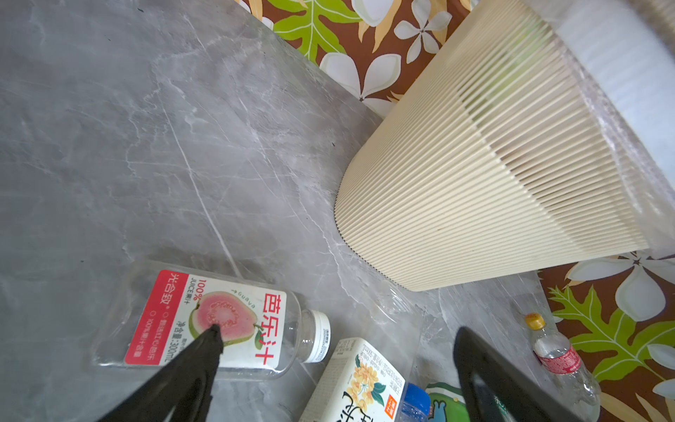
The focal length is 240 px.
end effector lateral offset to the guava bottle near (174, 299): 10.6 cm left
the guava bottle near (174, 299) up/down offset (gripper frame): 3.2 cm down
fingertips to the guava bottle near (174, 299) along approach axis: 5.0 cm
